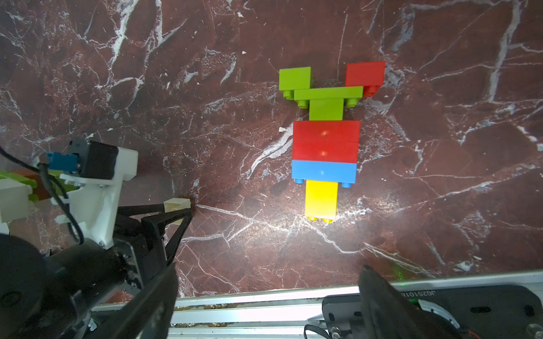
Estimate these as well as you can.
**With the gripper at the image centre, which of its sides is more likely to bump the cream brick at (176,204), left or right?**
left

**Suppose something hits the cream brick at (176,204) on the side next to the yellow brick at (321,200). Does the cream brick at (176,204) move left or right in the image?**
left

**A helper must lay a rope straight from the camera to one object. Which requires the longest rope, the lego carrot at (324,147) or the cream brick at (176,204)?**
the cream brick

